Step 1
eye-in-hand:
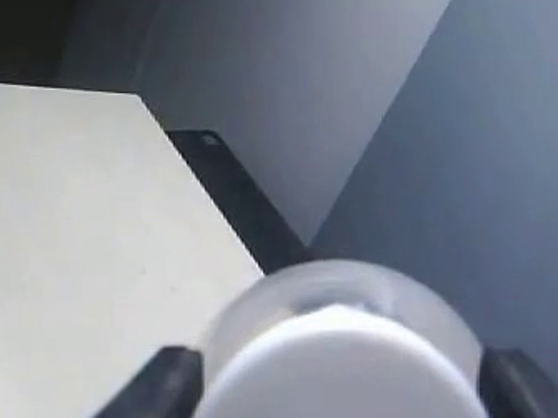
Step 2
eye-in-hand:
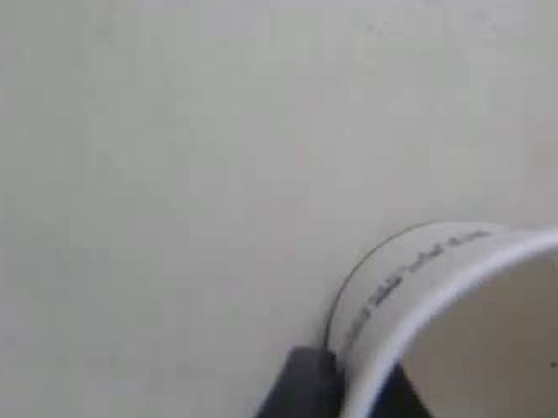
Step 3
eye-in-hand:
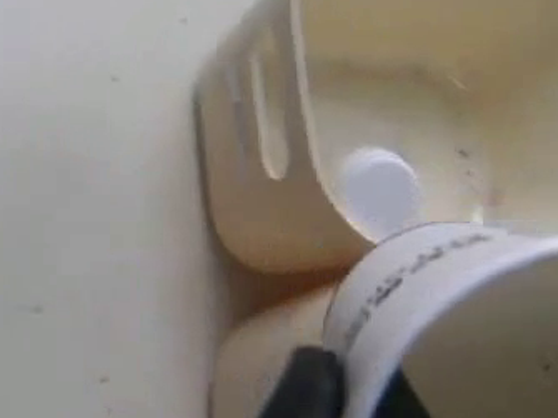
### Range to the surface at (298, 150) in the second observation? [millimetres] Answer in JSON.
{"result_mm": 169}

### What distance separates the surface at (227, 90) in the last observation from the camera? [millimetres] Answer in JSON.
{"result_mm": 434}

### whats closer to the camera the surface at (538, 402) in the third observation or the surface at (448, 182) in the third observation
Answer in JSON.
{"result": "surface at (538, 402) in the third observation"}

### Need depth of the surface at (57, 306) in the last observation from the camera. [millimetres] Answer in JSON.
{"result_mm": 434}

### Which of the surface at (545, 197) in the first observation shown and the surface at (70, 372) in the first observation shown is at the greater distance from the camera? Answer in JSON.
{"result": "surface at (545, 197) in the first observation shown"}

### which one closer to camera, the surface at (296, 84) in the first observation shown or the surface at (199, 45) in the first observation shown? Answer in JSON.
{"result": "surface at (296, 84) in the first observation shown"}

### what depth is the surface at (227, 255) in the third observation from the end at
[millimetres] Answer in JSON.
{"result_mm": 707}

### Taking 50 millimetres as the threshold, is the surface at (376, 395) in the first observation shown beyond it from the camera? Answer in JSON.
{"result": true}

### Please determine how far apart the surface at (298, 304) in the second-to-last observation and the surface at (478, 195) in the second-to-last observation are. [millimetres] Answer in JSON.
{"result_mm": 44}

